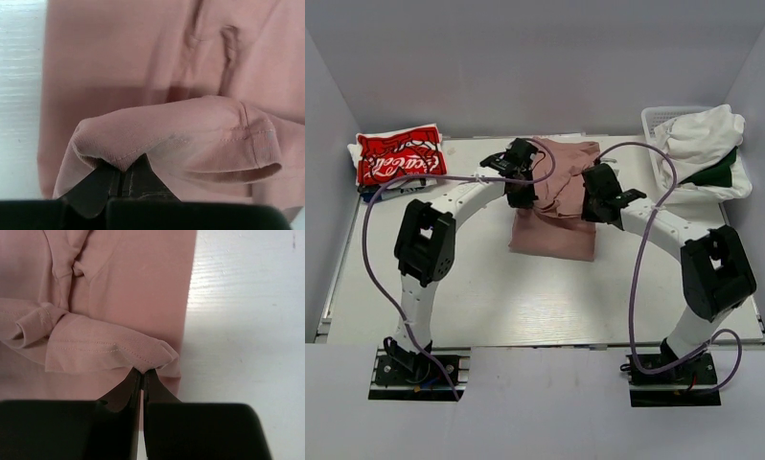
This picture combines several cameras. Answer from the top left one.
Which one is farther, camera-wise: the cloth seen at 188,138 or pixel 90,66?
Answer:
pixel 90,66
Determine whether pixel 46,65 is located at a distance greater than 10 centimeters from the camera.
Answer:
yes
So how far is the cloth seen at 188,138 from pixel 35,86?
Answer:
10.6 centimeters
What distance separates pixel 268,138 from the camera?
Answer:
17.0 centimeters
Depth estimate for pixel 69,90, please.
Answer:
19.4 centimeters
